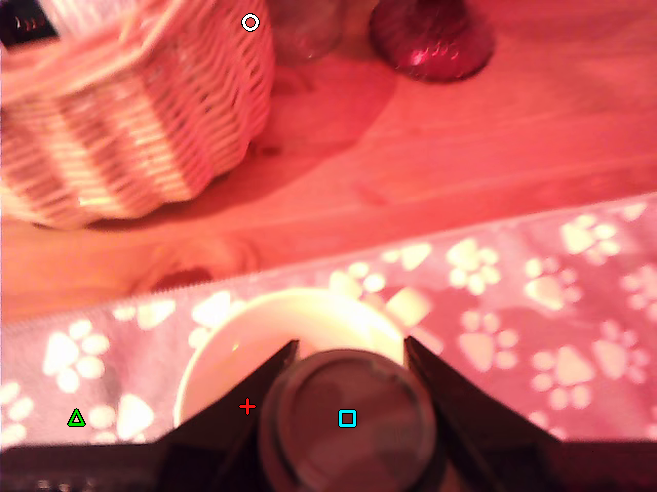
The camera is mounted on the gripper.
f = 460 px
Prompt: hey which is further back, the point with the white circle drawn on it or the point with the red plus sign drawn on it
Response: The point with the white circle drawn on it

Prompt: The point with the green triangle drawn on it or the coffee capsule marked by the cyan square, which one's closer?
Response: The coffee capsule marked by the cyan square

